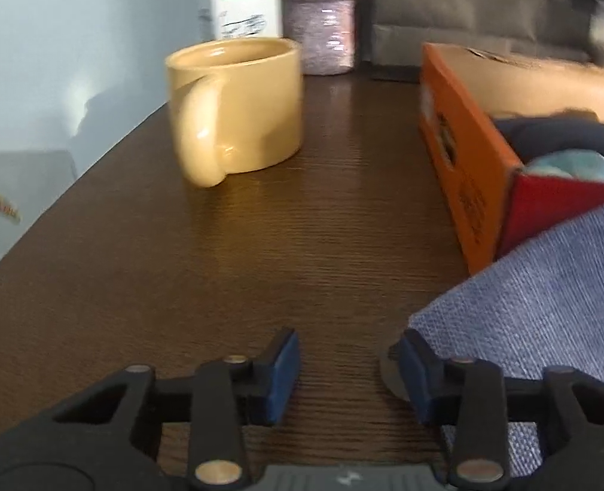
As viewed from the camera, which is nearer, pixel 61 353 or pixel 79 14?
pixel 61 353

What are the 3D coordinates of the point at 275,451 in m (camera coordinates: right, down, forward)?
(-0.010, 0.070, 0.142)

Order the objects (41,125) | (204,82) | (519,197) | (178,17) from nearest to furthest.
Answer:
(519,197), (204,82), (178,17), (41,125)

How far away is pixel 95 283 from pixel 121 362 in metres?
0.06

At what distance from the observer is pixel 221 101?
0.26 meters

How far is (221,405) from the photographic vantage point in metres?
0.08

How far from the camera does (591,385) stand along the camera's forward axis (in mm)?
77

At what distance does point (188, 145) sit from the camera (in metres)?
0.23

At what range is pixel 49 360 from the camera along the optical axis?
0.576ft

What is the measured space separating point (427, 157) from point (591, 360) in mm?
214

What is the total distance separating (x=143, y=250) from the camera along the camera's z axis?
0.778ft

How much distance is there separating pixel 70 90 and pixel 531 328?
789mm

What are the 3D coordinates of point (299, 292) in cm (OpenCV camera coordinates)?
(-0.1, 2.2, 20.5)

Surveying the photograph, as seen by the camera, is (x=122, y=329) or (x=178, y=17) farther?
(x=178, y=17)

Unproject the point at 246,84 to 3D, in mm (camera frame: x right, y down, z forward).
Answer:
(-36, -99, 262)

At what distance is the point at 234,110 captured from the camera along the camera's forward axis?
0.27m

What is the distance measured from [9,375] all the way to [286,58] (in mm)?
242

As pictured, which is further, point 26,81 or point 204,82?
point 26,81

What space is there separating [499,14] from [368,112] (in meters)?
0.21

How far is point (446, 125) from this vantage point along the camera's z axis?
24.4cm

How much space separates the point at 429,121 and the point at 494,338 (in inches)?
8.42

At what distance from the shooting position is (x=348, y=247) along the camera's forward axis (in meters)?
0.23

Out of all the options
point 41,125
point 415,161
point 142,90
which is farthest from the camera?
point 41,125
